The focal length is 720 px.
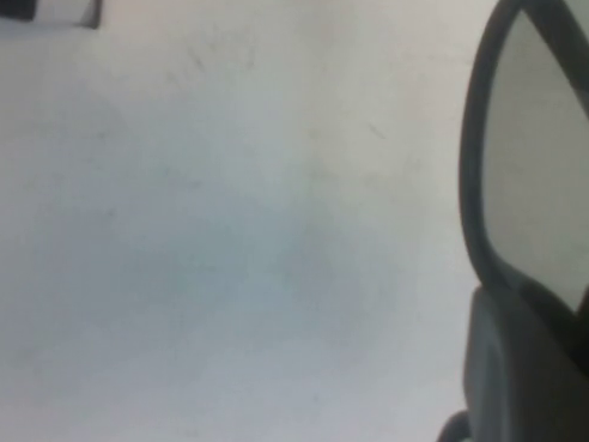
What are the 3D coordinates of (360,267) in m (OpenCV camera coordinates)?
(0.020, 0.014, 0.218)

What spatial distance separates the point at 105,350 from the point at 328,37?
0.125 metres

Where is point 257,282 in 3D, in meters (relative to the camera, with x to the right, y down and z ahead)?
(-0.011, 0.019, 0.225)

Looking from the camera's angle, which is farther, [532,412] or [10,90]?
[10,90]

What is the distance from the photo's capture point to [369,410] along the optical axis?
0.750ft

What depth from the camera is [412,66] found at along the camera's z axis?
0.202m

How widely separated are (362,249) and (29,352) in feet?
0.396

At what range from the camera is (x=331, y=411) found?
0.758 ft

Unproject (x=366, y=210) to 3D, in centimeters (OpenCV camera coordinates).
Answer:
(2.1, -0.3, 21.4)

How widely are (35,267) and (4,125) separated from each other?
0.157 ft

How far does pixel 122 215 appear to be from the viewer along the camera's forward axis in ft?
0.749

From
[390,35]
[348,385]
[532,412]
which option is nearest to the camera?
[532,412]

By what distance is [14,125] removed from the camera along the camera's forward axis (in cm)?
22.8

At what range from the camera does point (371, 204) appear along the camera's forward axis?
0.699 feet

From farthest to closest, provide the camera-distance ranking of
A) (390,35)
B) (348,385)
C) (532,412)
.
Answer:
(348,385), (390,35), (532,412)

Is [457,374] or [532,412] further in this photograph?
[457,374]

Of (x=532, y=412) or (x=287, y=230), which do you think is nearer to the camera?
(x=532, y=412)

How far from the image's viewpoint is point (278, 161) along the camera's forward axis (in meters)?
0.215

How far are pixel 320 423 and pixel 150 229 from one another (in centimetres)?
8.2

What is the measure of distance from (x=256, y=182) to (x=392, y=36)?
58 mm

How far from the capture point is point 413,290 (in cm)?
21.7

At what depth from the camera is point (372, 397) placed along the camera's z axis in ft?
0.745

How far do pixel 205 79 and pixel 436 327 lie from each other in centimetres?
10.1
